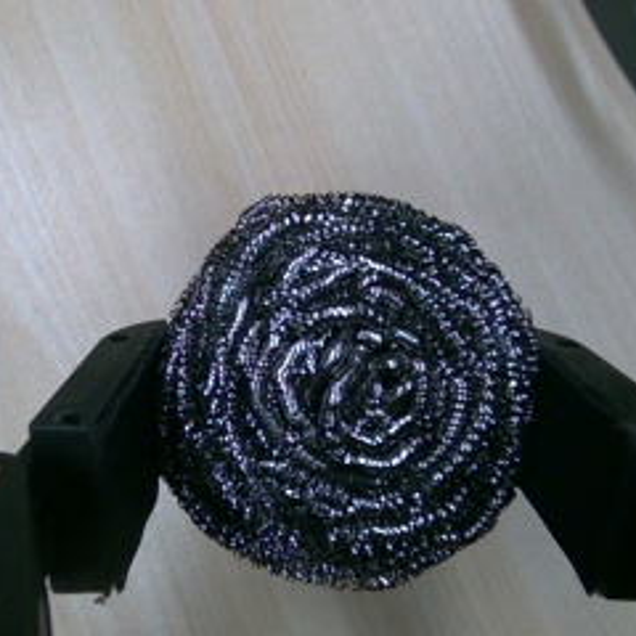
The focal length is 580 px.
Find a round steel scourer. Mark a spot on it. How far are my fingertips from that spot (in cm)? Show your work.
Where the fingertips would meet: at (322, 351), depth ~ 11.2 cm
Round steel scourer: at (353, 353), depth ~ 7.8 cm
Forward = object depth - fingertip depth = 7.8 - 11.2 = -3.4 cm
Right of the fingertips ~ 0.2 cm
Down from the fingertips ~ -0.2 cm
Total distance = sqrt(forward**2 + right**2 + down**2) = sqrt((-3.4)**2 + 0.2**2 + (-0.2)**2) = 3.4 cm
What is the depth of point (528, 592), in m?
0.143
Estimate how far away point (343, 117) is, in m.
0.144
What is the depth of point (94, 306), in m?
0.145
